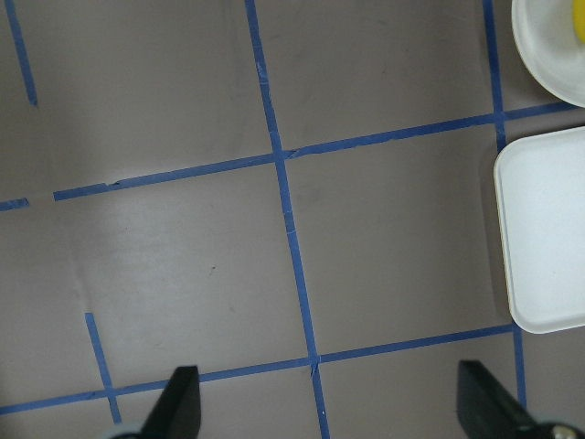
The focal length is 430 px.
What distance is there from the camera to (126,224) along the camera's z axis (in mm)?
469

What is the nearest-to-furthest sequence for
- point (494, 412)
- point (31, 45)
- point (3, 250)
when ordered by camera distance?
point (494, 412), point (31, 45), point (3, 250)

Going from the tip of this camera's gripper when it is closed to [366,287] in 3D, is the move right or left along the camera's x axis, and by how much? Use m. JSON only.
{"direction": "right", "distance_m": 0.069}

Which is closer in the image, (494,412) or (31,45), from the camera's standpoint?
(494,412)

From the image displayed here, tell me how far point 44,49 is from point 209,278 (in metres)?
0.295

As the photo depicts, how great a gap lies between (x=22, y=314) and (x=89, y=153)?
0.675ft

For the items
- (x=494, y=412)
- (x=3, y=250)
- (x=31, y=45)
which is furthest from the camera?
(x=3, y=250)

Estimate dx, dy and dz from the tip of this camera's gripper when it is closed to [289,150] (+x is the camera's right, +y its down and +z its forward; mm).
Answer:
(-17, -132, 295)

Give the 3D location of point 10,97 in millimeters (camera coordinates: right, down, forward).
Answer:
(-299, -129, 445)

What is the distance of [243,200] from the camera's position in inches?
18.28

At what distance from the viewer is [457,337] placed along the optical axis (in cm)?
49.1

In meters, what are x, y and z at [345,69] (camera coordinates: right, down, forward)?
(0.053, -0.156, 0.440)

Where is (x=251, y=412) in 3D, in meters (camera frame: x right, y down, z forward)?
(-0.051, 0.230, 0.509)

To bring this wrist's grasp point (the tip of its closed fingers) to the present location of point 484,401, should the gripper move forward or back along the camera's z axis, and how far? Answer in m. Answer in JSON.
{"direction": "back", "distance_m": 0.036}

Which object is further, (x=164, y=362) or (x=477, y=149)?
(x=164, y=362)

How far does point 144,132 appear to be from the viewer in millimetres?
452

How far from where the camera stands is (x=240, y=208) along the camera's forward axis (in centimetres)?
46.6

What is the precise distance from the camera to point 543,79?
42.0 centimetres

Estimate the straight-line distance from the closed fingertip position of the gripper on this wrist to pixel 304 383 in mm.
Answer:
368

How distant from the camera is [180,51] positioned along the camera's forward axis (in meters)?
0.438

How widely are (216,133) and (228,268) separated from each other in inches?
5.84

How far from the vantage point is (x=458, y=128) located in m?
0.450

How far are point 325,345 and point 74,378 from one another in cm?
30.0

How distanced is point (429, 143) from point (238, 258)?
242 mm

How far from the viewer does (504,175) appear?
0.455 m

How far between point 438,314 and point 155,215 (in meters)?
0.337
